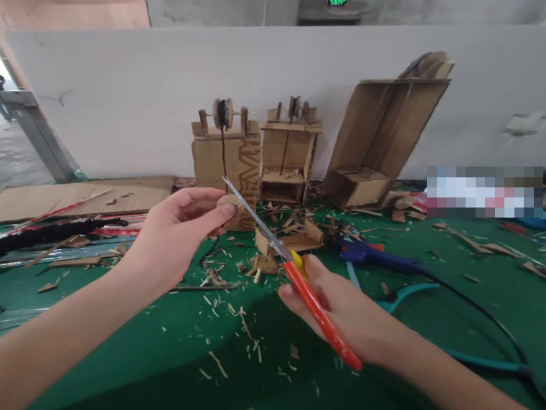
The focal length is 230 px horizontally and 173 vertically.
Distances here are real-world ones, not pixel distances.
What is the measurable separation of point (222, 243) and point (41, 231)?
298 mm

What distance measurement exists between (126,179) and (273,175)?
1.265 ft

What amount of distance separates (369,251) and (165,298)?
303 millimetres

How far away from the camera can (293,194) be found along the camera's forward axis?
0.52m

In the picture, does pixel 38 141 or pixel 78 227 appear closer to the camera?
pixel 78 227

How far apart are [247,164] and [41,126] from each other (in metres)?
0.51

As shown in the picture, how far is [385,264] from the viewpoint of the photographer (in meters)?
0.37

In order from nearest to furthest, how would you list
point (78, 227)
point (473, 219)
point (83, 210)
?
point (78, 227)
point (83, 210)
point (473, 219)

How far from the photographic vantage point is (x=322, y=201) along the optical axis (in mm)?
548

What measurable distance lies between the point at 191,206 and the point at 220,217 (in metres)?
0.04

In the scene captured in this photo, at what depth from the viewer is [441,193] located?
60.0cm

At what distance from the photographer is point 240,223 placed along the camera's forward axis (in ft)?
1.28

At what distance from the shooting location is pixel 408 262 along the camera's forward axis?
37.1 cm

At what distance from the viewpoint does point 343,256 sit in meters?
0.37

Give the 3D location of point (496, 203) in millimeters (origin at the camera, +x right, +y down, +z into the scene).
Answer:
(451, -8, 572)

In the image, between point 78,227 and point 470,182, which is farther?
point 470,182

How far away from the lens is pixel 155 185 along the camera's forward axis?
0.51m

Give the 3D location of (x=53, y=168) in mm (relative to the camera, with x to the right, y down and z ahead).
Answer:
(-549, -120, 463)

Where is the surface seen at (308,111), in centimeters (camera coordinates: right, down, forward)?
(6.0, -22.0, 41.0)

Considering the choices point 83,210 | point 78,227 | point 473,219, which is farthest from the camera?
point 473,219

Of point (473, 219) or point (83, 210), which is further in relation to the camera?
point (473, 219)

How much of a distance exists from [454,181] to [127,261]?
676mm

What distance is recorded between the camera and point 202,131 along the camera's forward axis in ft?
0.88
